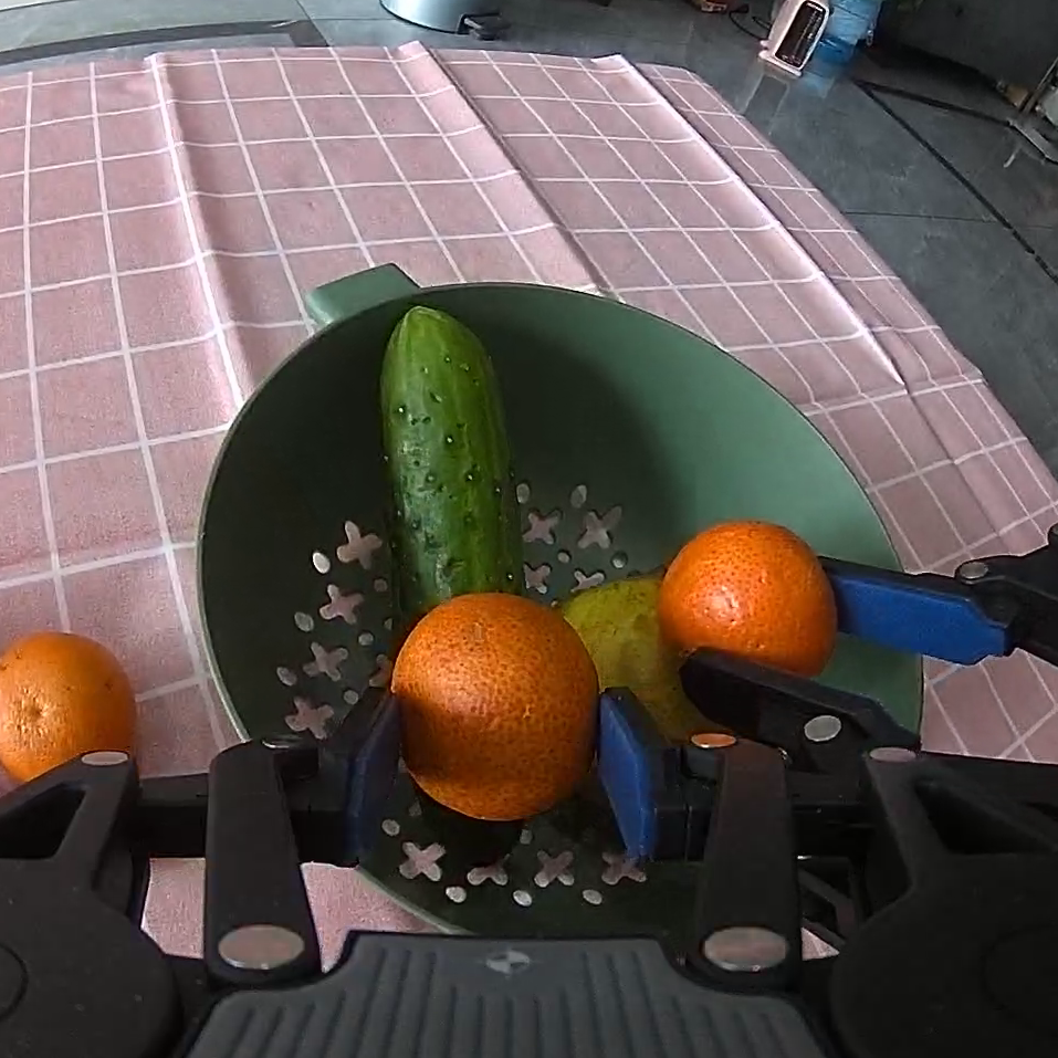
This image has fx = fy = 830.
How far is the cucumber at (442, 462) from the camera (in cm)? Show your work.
True span ≈ 3.5 cm
Edges: (385, 468), (511, 457)
Span in pixels = sqrt((511 - 385)^2 + (468 - 457)^2) = 126 px
Distance = focal length * true span / span in pixels = 830 * 3.5 / 126 = 23.1 cm
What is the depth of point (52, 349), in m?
0.282
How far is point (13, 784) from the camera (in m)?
0.195
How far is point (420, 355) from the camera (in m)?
0.224
